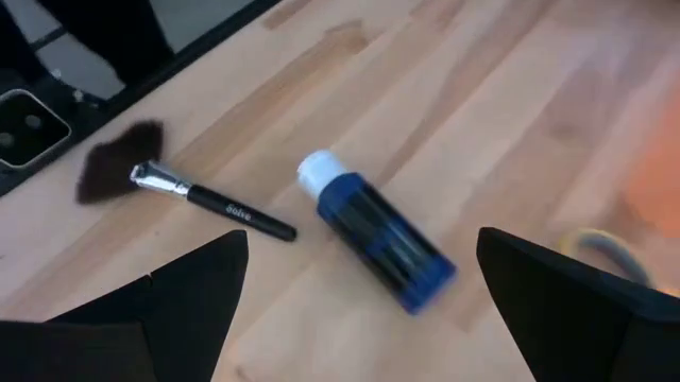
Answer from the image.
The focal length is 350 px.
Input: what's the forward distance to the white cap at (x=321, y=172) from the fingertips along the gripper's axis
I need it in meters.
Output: 0.089 m.
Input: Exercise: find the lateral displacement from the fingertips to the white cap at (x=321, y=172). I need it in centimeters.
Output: Left: 2.0 cm.
